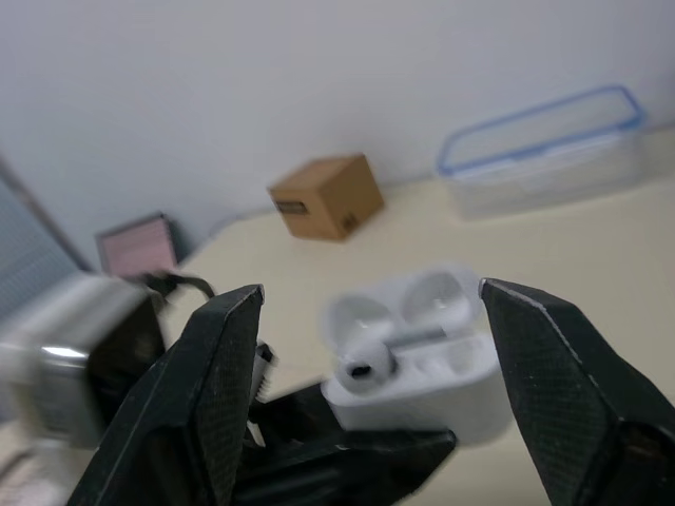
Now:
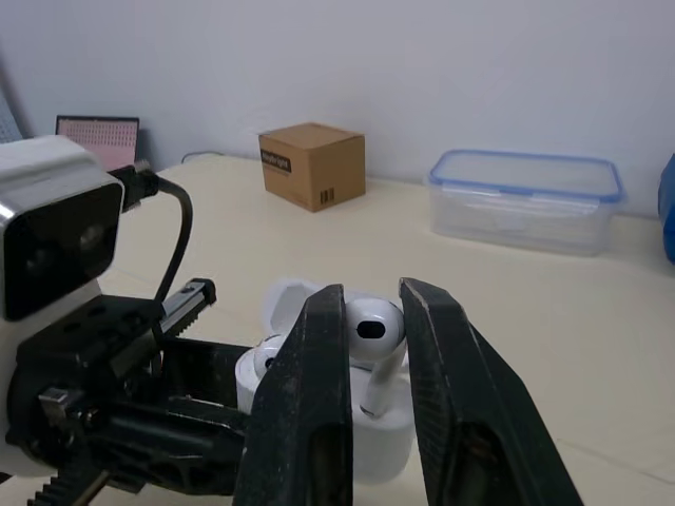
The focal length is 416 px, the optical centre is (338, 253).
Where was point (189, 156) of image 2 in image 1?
[214, 228]
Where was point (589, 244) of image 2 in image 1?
[625, 176]
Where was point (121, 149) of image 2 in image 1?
[158, 246]
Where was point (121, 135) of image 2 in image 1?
[154, 234]
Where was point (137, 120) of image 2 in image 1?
[162, 216]
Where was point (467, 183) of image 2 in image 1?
[478, 163]
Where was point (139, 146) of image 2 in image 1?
[174, 235]
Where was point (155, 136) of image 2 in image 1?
[182, 222]
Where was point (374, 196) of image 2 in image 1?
[394, 206]
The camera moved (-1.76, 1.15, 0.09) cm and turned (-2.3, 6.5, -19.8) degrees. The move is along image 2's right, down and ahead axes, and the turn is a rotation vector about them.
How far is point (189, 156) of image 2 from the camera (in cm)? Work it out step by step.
Match in image 1: (214, 228)
Lens distortion: small
Without the rotation = (214, 228) rotated by (2.3, -6.5, 19.8) degrees = (180, 159)
Disparity in x = 180 - 189 = -9 px, too small to triangulate
Depth ≈ 99.1 cm
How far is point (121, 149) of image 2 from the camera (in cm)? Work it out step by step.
Match in image 1: (158, 246)
Lens distortion: small
Without the rotation = (158, 246) rotated by (2.3, -6.5, 19.8) degrees = (116, 156)
Disparity in y = 156 - 149 = 7 px, too small to triangulate
Depth ≈ 103.0 cm
